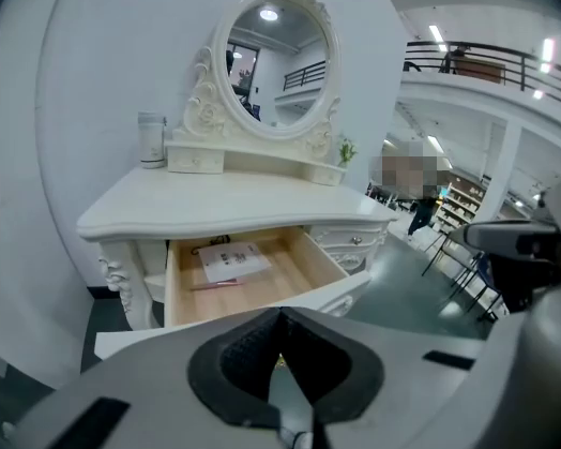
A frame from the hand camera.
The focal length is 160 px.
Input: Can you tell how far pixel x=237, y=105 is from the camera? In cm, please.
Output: 49.1
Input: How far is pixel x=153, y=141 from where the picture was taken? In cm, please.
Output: 39.4
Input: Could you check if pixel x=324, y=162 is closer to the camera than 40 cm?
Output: nope
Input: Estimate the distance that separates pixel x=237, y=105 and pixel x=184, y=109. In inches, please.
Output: 7.3
